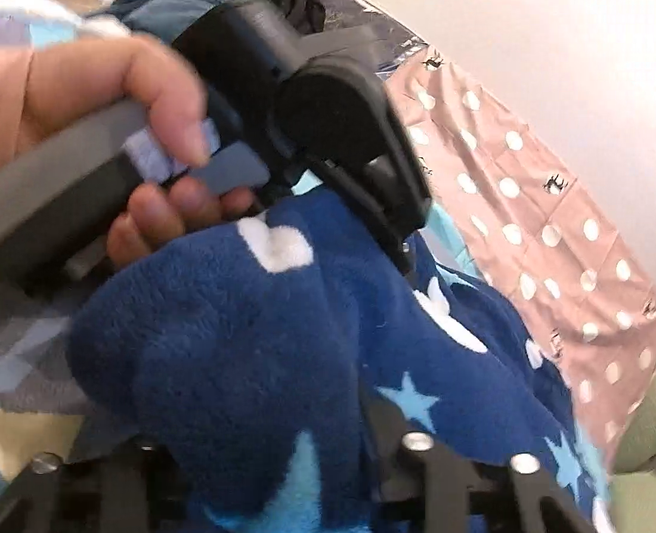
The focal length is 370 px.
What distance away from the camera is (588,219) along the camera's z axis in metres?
1.020

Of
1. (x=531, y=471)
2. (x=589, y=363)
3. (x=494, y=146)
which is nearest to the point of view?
(x=531, y=471)

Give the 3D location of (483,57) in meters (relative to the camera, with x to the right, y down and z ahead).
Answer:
(0.616, -0.791, 1.148)

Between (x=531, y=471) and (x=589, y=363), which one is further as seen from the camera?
(x=589, y=363)

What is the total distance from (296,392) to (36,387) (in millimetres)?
81

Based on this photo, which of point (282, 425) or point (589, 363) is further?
point (589, 363)

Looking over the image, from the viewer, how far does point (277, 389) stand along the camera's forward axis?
80 mm

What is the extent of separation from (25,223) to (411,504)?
0.120 m

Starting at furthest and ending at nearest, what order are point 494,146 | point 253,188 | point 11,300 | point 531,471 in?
point 494,146 > point 253,188 > point 11,300 > point 531,471

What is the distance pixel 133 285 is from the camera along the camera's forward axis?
78mm

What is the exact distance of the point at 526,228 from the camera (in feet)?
3.320

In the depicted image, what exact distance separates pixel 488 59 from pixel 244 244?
4.781 feet

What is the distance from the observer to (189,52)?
0.365 feet

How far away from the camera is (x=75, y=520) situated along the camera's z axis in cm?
5.1

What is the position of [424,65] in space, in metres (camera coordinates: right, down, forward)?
(0.364, -0.711, 1.140)

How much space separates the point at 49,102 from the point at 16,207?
1.89 inches

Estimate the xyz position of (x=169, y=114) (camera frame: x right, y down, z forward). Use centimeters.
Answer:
(-5.0, -5.0, 10.3)

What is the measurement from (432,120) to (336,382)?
1.173 metres

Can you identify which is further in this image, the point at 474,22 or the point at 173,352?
the point at 474,22

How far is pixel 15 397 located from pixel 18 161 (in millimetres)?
70

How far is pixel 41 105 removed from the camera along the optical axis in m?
0.090

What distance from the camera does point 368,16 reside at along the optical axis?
1.183 m

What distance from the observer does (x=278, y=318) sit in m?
0.087
